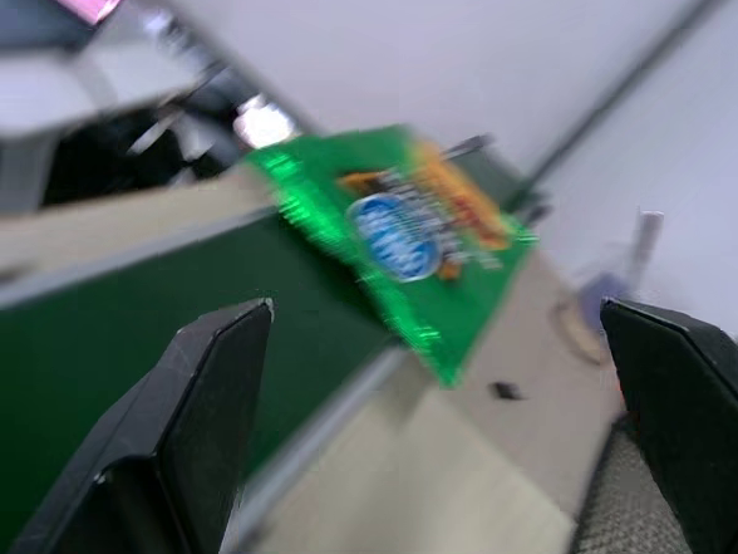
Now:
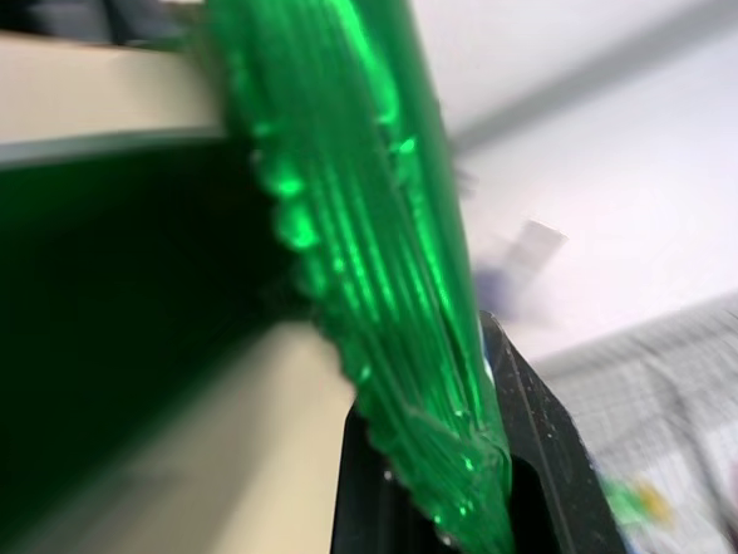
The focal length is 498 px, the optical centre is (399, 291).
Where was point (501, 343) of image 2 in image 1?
on the gripper
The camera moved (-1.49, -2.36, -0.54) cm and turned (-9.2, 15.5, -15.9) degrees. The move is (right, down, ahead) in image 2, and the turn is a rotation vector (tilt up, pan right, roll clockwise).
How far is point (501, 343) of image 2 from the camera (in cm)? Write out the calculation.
In image 1: it moves with the camera, so can't triangulate
Depth ≈ 8.0 cm
